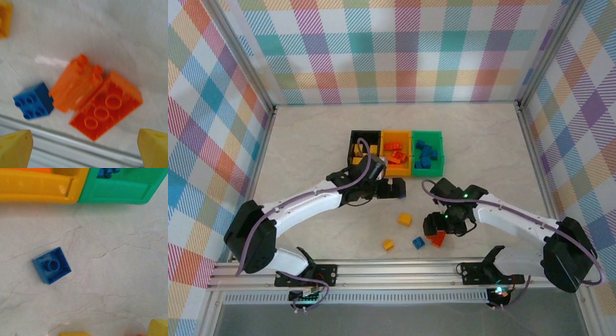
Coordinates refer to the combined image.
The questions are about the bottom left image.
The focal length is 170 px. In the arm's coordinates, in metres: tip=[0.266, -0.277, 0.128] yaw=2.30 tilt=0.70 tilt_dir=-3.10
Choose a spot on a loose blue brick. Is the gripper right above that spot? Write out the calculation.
Loose blue brick: at (52, 265)
Going straight down, the gripper lands at: (18, 302)
Offset right in the image ≈ 0.032 m
Offset up in the image ≈ 0.043 m
Image right, in the arm's axes = (cos(yaw), sin(yaw)) = (cos(2.30), sin(2.30)) = (-0.666, 0.746)
Image up, in the arm's axes = (-sin(yaw), cos(yaw)) = (-0.746, -0.666)
Move = offset right × image right + offset up × image up = 0.032 × (-0.666, 0.746) + 0.043 × (-0.746, -0.666) = (-0.053, -0.005) m
Target = tip + move = (0.266, -0.277) + (-0.053, -0.005) = (0.213, -0.282) m
Length of the move = √((-0.053)² + (-0.005)²) = 0.053 m
Lined up (within 0.02 m)? 0.053 ≥ 0.02, so no
